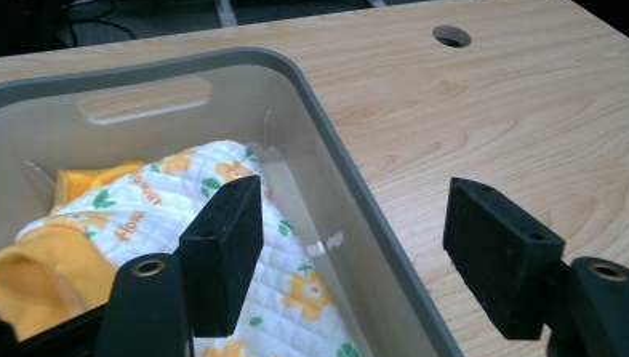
does the surface at <535, 63> sit further than 60 cm away from the lens -> No
Guess how far the surface at <228, 101> is from the lens. A rough figure will do. Reply in plain English. -> About 26 cm from the camera.
What's the range from the camera to the cloth @ <303, 296>? A rough figure will do. Reply in plain English. -> 19 cm.
I'd like the distance from the camera to the surface at <584, 18>. A rough figure will do. Reply in plain English. -> Close to 49 cm.
